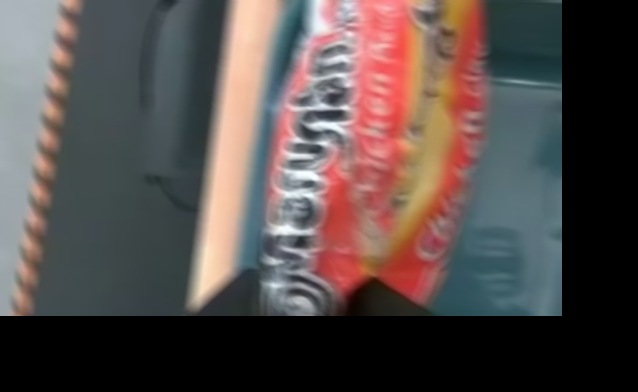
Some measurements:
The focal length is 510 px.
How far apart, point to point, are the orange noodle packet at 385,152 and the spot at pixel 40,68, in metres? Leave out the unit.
1.286
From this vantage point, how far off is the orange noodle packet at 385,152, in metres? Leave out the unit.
0.093
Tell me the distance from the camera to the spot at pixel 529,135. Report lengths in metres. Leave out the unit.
0.192
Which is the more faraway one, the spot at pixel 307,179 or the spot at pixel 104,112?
spot at pixel 104,112
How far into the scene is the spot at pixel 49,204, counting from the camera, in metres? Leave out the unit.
1.184
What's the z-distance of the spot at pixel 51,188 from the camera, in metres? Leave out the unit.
1.186
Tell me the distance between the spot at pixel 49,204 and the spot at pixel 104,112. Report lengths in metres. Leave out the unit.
0.257
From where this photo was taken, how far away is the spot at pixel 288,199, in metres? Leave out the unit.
0.092
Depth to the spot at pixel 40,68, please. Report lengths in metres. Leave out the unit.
1.214
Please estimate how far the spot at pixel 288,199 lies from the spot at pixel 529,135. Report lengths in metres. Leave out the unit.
0.136
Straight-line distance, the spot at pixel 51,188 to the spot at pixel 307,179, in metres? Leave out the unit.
1.227
